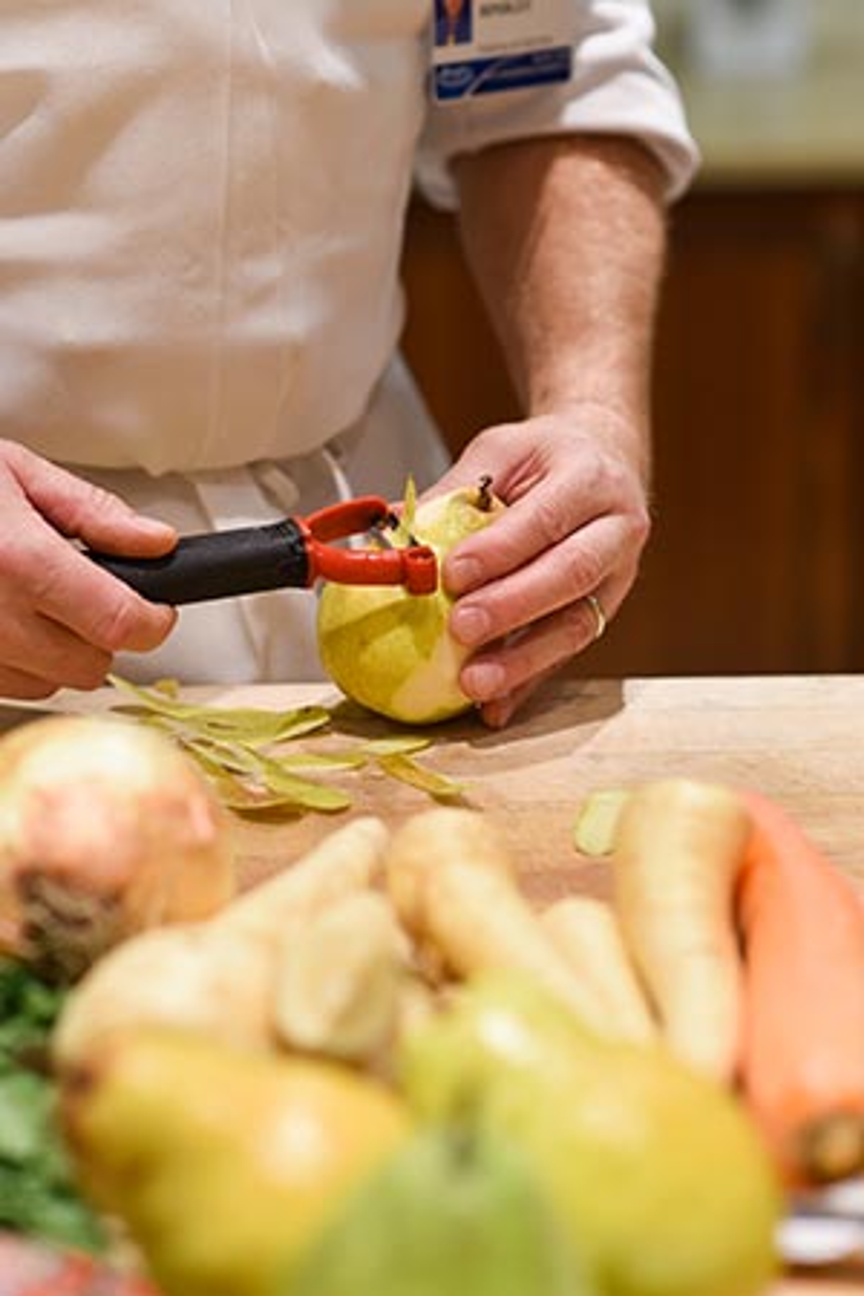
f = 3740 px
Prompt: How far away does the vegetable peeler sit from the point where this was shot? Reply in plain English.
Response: I'd estimate 1.54 m.

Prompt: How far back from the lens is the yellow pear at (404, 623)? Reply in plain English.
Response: Around 1.59 m.

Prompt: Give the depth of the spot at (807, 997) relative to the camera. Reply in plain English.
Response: Maybe 1.24 m.

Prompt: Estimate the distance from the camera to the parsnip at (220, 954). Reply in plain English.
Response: 1.20 m from the camera.

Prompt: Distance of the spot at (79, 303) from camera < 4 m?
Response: yes

